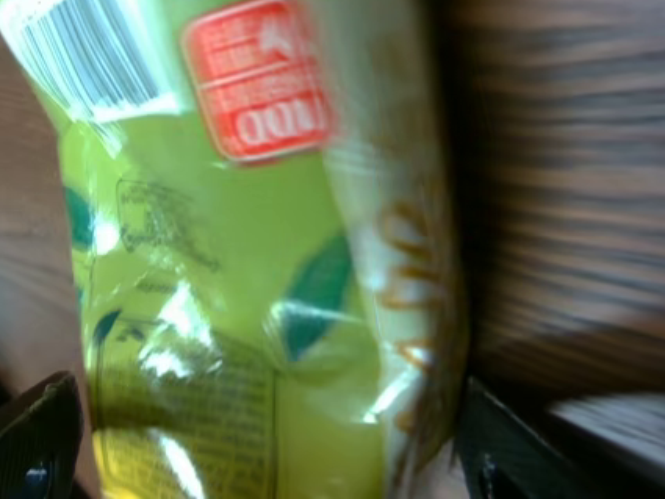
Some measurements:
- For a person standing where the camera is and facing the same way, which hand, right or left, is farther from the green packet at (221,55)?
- right
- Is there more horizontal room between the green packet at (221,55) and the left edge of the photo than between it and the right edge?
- no
